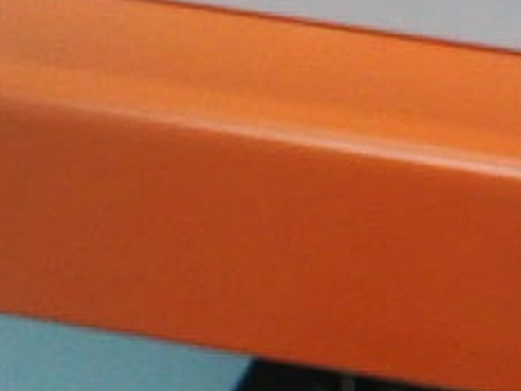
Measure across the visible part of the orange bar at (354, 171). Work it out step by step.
Actual size ≈ 3.0 cm
Opposite edges: (323, 365), (377, 38)
Apparent size = sqrt((377 - 323)^2 + (365 - 38)^2) = 331 px
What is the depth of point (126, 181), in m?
0.10
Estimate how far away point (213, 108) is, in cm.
9.3
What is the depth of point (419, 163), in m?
0.09
